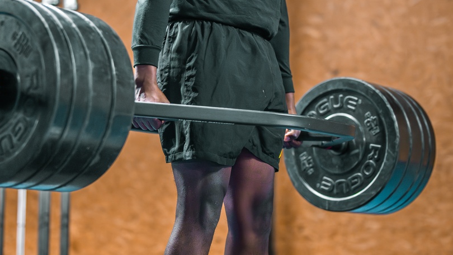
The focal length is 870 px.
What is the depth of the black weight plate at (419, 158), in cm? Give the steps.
Edges: (397, 91), (400, 209)
Real span ≈ 34.9 cm
Apparent span = √((400 − 397)² + (209 − 91)²) = 118 px
Depth = focal length × real span / apparent span = 870 × 34.9 / 118 = 257.3 cm
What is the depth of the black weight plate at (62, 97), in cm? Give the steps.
Edges: (68, 10), (65, 191)
Real span ≈ 33.7 cm
Apparent span = √((68 − 65)² + (191 − 10)²) = 181 px
Depth = focal length × real span / apparent span = 870 × 33.7 / 181 = 162.0 cm
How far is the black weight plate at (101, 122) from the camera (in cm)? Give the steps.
Edges: (92, 15), (85, 186)
Real span ≈ 32.4 cm
Apparent span = √((92 − 85)² + (186 − 15)²) = 171 px
Depth = focal length × real span / apparent span = 870 × 32.4 / 171 = 164.8 cm
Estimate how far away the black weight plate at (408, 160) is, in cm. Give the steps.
Edges: (407, 94), (383, 214)
Real span ≈ 34.9 cm
Apparent span = √((407 − 383)² + (214 − 94)²) = 122 px
Depth = focal length × real span / apparent span = 870 × 34.9 / 122 = 248.9 cm
